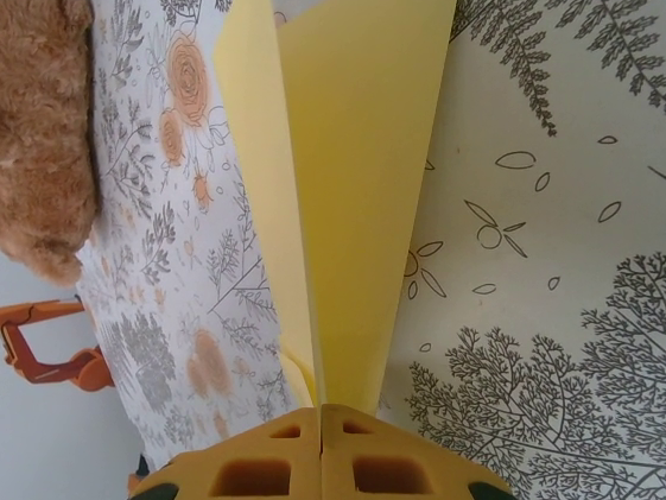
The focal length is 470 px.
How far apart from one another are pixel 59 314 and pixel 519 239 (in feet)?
2.299

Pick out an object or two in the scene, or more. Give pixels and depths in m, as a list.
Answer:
- paper (366,156): 0.126 m

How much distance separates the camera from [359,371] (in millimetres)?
134

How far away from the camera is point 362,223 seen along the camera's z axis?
5.14 inches

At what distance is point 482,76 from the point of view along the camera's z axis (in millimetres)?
113

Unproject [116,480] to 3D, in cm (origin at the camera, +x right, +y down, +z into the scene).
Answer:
(-29.6, 31.6, 62.0)

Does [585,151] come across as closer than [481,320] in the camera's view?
Yes

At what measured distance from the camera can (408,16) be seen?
113 mm

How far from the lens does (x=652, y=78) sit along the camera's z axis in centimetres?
8.9

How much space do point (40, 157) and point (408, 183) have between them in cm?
30.0

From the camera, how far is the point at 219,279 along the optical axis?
0.257 meters

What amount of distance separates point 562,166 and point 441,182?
1.29 inches

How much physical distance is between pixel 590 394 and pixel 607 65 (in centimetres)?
7.5

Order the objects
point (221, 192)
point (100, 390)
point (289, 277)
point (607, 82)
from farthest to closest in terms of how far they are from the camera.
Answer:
point (100, 390) → point (221, 192) → point (289, 277) → point (607, 82)

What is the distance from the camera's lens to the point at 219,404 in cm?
31.5

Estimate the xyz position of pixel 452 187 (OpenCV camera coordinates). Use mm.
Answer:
(32, -17, 128)

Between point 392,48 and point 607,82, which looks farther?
point 392,48

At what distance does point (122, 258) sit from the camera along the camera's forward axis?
15.53 inches
